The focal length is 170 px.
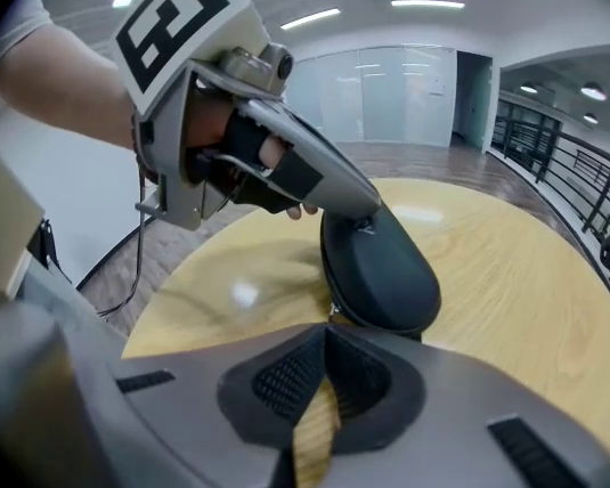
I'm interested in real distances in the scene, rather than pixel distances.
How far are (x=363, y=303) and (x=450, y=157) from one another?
12.491 ft

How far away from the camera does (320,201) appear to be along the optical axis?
112 millimetres

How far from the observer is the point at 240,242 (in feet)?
0.767

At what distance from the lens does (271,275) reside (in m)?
0.178

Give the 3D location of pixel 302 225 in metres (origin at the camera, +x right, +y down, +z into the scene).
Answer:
(-0.003, -0.026, 0.235)

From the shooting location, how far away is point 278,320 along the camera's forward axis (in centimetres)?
13.9

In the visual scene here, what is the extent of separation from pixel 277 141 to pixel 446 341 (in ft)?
0.591

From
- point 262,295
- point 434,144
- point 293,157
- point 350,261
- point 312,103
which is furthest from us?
point 312,103

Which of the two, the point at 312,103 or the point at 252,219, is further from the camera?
the point at 312,103

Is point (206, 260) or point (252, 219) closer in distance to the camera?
point (206, 260)

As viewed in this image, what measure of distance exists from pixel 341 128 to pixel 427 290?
493.6 cm

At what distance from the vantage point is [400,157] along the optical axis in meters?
2.531

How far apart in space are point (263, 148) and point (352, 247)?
9.1 cm

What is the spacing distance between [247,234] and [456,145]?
5.308 meters

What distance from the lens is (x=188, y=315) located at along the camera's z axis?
0.516 ft

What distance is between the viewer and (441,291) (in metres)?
0.122

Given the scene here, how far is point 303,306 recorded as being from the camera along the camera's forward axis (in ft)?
0.477

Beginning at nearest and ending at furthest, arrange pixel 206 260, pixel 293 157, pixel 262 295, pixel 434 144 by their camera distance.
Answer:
1. pixel 293 157
2. pixel 262 295
3. pixel 206 260
4. pixel 434 144

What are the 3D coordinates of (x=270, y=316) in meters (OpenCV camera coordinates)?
(-0.030, 0.063, 0.144)

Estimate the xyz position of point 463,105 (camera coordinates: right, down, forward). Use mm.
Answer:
(4064, -3664, 2588)

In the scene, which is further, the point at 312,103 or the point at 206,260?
the point at 312,103

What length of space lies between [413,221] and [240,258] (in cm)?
22.5

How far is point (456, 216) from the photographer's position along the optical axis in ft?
0.605
